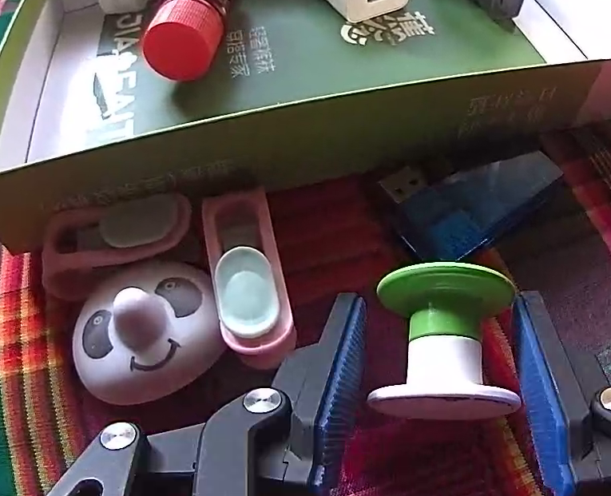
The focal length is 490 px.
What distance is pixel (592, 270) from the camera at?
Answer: Around 13.2 cm.
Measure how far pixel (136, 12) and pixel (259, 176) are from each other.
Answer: Approximately 13.1 cm.
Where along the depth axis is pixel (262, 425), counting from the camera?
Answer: The camera is 8.0 cm from pixel (262, 425).
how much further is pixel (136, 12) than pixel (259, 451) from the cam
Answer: Approximately 12.9 cm.
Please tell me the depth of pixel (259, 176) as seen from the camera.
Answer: Estimated at 14.0 cm.
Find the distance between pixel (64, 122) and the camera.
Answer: The camera is 17.1 cm from pixel (64, 122).
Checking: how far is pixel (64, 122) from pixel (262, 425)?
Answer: Around 14.6 cm.
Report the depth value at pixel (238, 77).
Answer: Maybe 17.7 cm.
